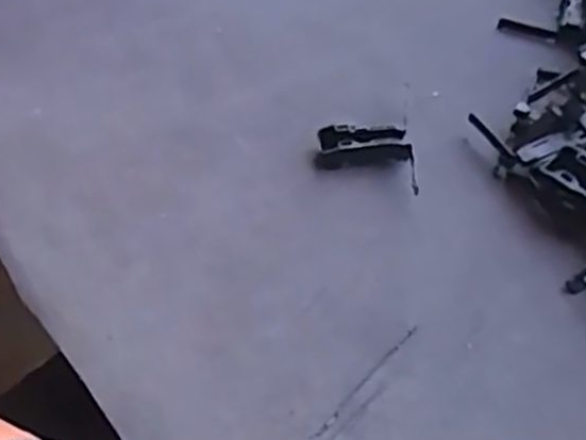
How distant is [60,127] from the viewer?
1.455 ft

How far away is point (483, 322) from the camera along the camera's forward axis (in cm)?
37.0

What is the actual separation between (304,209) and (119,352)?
12.7 centimetres

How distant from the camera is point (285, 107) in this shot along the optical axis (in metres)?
0.463

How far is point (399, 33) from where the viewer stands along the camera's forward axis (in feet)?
1.687

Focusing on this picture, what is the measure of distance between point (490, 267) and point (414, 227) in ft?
0.137

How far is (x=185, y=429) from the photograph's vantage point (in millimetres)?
323

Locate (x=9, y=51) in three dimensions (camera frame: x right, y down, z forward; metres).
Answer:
(-0.178, -0.103, 0.495)

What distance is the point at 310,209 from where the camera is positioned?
42.0 centimetres

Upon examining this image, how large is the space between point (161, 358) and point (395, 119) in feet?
0.615

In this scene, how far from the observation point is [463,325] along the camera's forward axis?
0.367 meters

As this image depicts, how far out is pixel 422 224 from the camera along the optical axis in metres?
0.410

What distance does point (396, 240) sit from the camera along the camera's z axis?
40.1 cm

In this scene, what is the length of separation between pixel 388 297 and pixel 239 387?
8.4 centimetres

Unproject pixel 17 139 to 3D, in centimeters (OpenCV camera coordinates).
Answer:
(-15.3, -4.4, 43.5)

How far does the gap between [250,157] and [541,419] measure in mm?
199

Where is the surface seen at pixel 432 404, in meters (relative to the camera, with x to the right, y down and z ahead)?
(0.057, 0.078, 0.335)

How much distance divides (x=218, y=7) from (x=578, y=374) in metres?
0.318
